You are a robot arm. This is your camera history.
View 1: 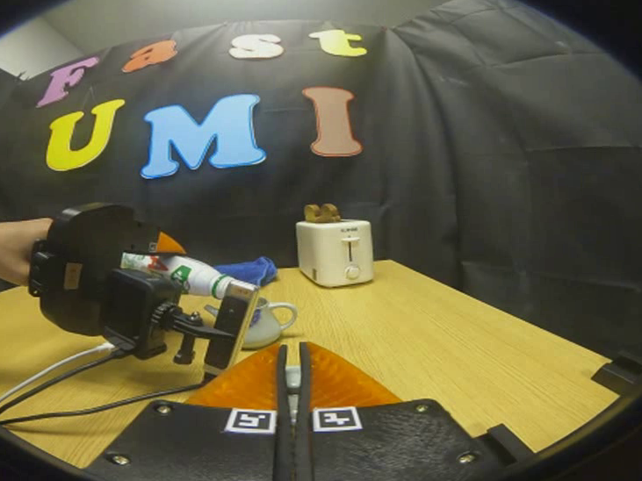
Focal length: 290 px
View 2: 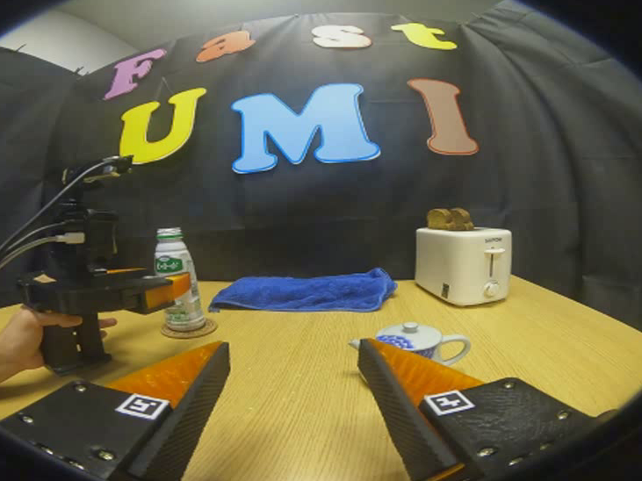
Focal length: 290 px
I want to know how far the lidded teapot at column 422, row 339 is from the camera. Somewhere near 0.220 m.
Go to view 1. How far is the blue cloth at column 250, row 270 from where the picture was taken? Maybe 0.625 m.
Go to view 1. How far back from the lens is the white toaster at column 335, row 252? It's roughly 0.549 m from the lens.
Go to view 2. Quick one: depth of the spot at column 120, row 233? About 0.657 m from the camera.
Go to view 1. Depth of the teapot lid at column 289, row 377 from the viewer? Approximately 0.102 m.
